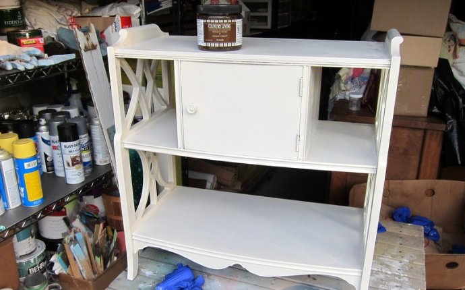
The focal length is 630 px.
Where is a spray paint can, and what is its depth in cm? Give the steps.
Location: (27, 172)
Edge pixels: (21, 139), (34, 206)
Apparent span = sqrt((34 - 21)^2 + (206 - 139)^2) = 68 px
Physical span ≈ 18.2 cm
Distance = focal length * physical span / apparent span = 630 * 18.2 / 68 = 168.6 cm
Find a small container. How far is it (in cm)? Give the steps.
Location: (219, 27)
Edge pixels: (215, 5), (224, 50)
Apparent span = sqrt((224 - 215)^2 + (50 - 5)^2) = 46 px
Physical span ≈ 11.5 cm
Distance = focal length * physical span / apparent span = 630 * 11.5 / 46 = 157.5 cm
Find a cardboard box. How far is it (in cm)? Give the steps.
Location: (417, 50)
Edge pixels: (373, 38), (439, 54)
Apparent span = sqrt((439 - 373)^2 + (54 - 38)^2) = 68 px
Physical span ≈ 22.1 cm
Distance = focal length * physical span / apparent span = 630 * 22.1 / 68 = 204.8 cm
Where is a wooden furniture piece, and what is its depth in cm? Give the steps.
Location: (401, 154)
Edge pixels: (331, 172), (443, 135)
Apparent span = sqrt((443 - 331)^2 + (172 - 135)^2) = 118 px
Physical span ≈ 41.2 cm
Distance = focal length * physical span / apparent span = 630 * 41.2 / 118 = 220.0 cm
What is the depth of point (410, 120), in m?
2.128
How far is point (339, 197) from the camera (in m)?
2.308
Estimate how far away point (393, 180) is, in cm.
221.2
